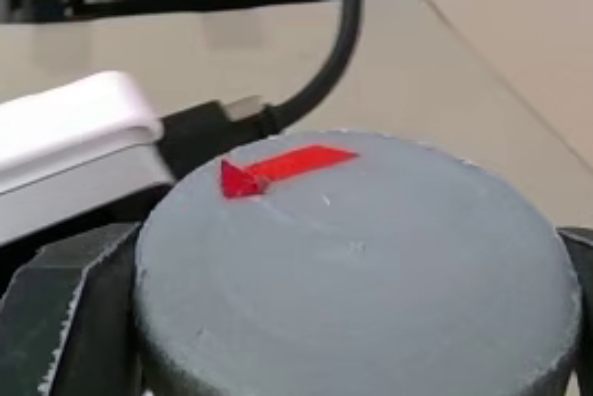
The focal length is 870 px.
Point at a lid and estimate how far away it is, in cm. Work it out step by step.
Position in the image: (357, 304)
Edges: (138, 318), (580, 318)
Apparent size = 580 - 138 = 442 px
Physical size ≈ 4.4 cm
Distance from the camera = focal length × physical size / apparent size = 870 × 4.4 / 442 = 8.7 cm
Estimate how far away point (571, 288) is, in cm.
9.0
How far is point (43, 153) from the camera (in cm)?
14.1
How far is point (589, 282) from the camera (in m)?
0.092
